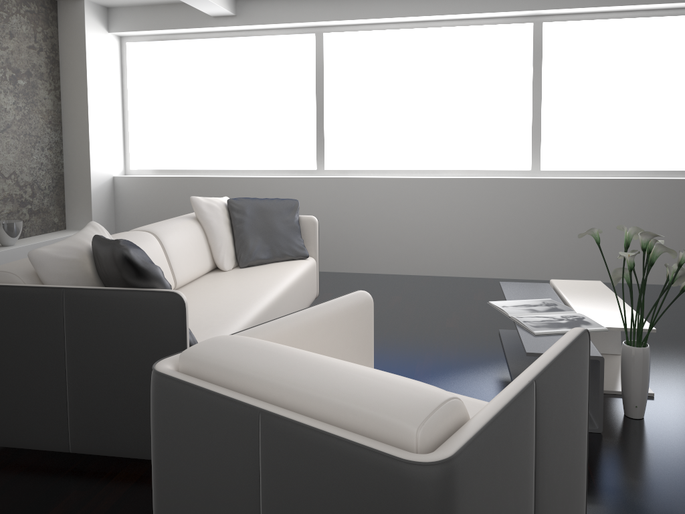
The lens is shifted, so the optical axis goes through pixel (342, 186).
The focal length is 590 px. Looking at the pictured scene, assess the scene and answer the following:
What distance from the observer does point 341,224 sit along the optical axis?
536 centimetres

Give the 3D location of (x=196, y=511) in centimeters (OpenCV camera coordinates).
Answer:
(-31, 68, 124)

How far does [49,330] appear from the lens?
2110 mm

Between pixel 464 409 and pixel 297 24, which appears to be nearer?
pixel 464 409

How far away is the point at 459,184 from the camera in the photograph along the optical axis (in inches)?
201

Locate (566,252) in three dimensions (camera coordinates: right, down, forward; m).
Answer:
(1.89, 0.56, 4.97)

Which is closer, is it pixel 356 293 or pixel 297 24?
pixel 356 293

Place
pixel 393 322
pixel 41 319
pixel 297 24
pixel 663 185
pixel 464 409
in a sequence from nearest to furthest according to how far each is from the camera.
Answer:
pixel 464 409
pixel 41 319
pixel 393 322
pixel 663 185
pixel 297 24

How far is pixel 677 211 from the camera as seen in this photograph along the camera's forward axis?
4.77 m

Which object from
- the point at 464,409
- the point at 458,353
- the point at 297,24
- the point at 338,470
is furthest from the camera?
the point at 297,24

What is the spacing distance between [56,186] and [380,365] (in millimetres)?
3782

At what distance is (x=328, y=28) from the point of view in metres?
5.47

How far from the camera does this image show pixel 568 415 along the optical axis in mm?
1450

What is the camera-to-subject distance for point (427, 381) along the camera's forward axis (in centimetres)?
289

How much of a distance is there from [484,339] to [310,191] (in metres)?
2.38

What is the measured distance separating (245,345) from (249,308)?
152 cm

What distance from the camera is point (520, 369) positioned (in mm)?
2994

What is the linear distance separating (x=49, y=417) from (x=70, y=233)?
11.4 ft

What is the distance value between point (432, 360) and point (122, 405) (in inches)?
65.9

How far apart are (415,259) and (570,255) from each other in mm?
1305

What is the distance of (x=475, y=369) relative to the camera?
3042 millimetres

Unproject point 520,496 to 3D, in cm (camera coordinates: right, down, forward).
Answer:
(36, 62, 118)

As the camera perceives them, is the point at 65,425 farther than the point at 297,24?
No
